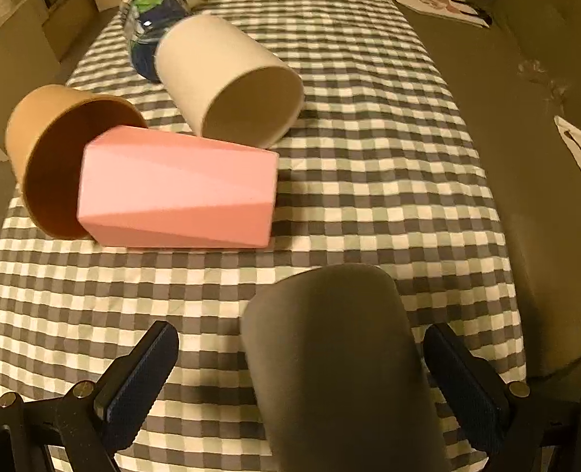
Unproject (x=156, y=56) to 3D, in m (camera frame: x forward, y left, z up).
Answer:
(0.181, 0.097, 0.129)

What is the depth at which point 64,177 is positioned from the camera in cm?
16.4

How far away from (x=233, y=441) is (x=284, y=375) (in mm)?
74

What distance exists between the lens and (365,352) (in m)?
0.094

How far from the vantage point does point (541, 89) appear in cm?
60.3

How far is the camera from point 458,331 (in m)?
0.158

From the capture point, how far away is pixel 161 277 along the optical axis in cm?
16.7

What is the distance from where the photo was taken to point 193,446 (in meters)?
0.129

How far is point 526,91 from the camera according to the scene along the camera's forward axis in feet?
1.914

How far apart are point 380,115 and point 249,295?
16.5 cm

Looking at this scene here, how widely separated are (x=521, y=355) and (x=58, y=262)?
31.3 centimetres

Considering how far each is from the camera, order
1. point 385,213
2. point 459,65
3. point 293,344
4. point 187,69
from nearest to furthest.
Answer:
point 293,344 → point 187,69 → point 385,213 → point 459,65

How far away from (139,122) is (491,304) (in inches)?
9.58

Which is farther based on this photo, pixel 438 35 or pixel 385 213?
pixel 438 35

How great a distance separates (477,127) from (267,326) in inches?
24.03

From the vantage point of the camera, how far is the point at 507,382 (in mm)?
141

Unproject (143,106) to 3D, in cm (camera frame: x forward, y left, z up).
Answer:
(22.1, 12.4, 10.8)

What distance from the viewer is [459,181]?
198 mm

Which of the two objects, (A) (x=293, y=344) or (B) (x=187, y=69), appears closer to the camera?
(A) (x=293, y=344)

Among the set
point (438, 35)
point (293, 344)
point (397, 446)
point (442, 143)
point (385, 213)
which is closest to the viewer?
point (397, 446)

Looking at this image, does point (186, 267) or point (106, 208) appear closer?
point (106, 208)

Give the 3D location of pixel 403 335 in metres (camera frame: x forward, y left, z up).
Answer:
(0.103, -0.041, -0.036)

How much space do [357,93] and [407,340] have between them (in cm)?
20.2
